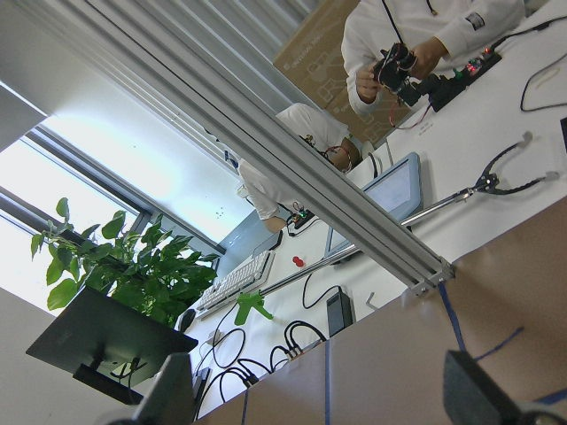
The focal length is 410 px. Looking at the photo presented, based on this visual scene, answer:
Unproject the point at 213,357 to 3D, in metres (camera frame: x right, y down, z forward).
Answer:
(-0.218, 0.442, 1.257)

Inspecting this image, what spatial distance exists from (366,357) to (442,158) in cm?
52.1

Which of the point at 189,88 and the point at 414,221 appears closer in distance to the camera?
the point at 189,88

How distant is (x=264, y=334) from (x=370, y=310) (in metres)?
0.377

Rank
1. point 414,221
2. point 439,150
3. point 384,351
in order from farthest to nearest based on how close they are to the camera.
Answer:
point 439,150, point 414,221, point 384,351

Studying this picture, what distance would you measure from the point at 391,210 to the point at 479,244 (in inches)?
9.64

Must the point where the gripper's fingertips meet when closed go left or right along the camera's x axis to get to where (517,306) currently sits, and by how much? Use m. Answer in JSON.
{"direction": "right", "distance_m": 0.270}

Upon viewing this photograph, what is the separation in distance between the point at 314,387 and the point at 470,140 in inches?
24.16

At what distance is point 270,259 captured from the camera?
53.30 inches

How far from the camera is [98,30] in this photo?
43.8 cm

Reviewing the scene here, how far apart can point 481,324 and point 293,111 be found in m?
1.208

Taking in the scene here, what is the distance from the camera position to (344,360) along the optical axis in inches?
26.91

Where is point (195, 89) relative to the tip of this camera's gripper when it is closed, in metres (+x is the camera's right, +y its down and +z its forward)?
(-0.113, -0.196, 0.306)

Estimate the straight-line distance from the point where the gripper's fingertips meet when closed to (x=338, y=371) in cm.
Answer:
56.3

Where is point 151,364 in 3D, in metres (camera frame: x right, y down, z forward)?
(-0.372, 0.421, 1.140)

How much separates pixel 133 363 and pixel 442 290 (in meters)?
0.899

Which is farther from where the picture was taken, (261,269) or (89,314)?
(261,269)

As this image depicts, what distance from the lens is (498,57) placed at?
1013 mm

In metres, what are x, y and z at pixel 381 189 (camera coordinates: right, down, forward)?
(0.238, -0.056, 1.021)

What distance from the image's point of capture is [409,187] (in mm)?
920

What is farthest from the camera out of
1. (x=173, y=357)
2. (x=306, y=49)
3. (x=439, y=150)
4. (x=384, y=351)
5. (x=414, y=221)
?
(x=306, y=49)

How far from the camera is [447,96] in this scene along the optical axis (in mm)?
1083

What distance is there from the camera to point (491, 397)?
0.112m

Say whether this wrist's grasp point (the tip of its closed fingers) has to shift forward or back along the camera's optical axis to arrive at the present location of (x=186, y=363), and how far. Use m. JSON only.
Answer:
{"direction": "back", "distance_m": 0.022}

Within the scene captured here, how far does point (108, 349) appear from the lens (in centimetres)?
110.6

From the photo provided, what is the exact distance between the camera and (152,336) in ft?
3.483
